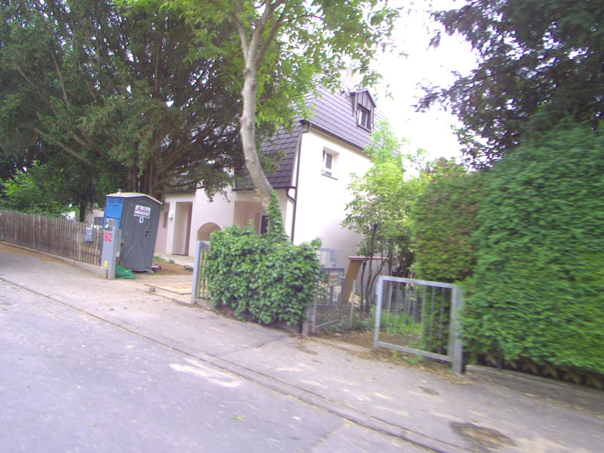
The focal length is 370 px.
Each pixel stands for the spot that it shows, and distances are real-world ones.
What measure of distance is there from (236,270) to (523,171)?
4.34 metres

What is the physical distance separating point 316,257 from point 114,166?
813cm

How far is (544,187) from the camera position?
433 centimetres

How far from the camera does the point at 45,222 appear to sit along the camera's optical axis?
10.1 metres

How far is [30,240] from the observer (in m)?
10.6

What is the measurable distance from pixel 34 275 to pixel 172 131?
4356mm

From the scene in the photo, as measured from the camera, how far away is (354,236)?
18738 millimetres

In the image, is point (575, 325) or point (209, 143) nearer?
point (575, 325)

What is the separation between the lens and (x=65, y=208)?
13874mm

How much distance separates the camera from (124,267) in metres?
9.98

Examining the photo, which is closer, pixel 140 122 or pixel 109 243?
pixel 109 243

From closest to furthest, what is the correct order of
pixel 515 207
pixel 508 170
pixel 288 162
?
pixel 515 207 → pixel 508 170 → pixel 288 162

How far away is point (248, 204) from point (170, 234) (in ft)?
18.8

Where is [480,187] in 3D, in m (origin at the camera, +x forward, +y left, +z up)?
(5.05, -2.37, 0.49)

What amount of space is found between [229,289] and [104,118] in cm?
530

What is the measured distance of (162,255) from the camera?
62.5 feet

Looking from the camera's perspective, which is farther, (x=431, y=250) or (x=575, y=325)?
(x=431, y=250)

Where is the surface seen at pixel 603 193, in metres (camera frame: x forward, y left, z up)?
(4.02, -3.18, 0.33)

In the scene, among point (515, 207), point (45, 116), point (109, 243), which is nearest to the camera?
point (515, 207)

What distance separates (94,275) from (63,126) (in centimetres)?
383

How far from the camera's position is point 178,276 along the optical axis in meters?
11.1

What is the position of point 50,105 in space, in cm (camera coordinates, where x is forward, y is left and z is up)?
(1063, 726, 334)

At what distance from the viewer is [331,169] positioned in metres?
17.7
